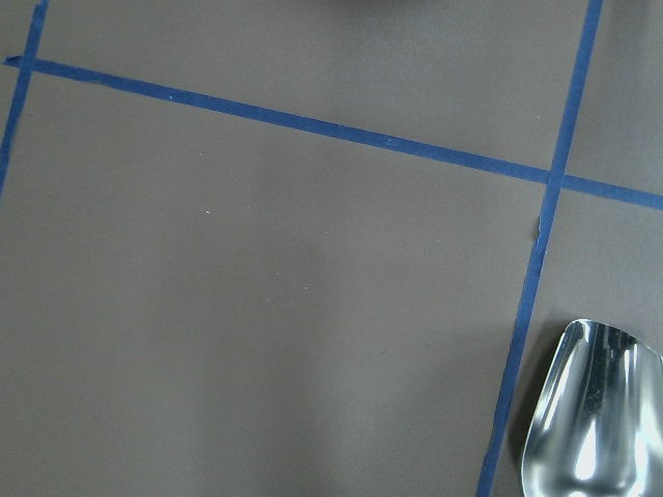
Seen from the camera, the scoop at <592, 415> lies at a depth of 32.6 centimeters.
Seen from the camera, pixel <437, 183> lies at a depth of 34.8 centimeters.
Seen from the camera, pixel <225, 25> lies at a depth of 35.3 centimeters.
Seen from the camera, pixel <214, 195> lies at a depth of 35.2 centimeters.
